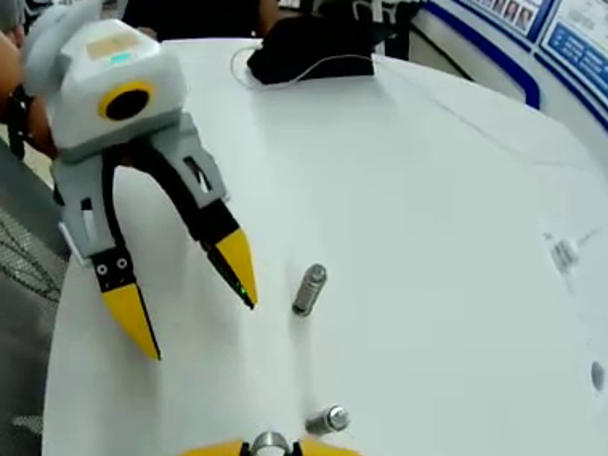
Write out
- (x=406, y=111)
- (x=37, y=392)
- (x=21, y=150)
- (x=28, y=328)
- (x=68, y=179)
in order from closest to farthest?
1. (x=68, y=179)
2. (x=21, y=150)
3. (x=37, y=392)
4. (x=28, y=328)
5. (x=406, y=111)

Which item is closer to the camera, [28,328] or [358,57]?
[28,328]

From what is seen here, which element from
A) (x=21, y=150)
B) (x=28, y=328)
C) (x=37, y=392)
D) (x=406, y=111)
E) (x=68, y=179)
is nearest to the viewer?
(x=68, y=179)

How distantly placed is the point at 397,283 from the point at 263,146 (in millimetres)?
214

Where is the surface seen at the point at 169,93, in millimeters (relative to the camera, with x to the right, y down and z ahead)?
(-67, -72, 157)

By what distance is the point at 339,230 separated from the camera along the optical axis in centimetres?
32.8

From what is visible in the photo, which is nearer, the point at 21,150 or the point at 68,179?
the point at 68,179

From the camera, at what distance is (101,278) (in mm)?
160

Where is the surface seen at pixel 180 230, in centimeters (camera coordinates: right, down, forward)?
(-11.2, 0.0, 29.5)

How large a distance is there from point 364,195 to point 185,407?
275mm

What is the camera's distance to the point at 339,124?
1.464ft

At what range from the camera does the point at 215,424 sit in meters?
0.199

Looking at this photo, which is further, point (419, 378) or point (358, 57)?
point (358, 57)

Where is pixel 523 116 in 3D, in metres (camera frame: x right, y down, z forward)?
(0.556, -0.304, 0.694)

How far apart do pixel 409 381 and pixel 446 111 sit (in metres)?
0.493

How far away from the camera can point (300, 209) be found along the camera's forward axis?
33.5cm

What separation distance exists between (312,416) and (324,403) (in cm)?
1.4

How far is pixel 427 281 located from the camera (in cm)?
31.1

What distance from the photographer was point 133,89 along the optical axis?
0.133m

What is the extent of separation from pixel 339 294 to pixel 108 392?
0.667ft

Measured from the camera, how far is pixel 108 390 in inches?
7.68

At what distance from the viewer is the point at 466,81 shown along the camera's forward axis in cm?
70.9

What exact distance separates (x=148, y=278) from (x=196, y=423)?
0.126 metres
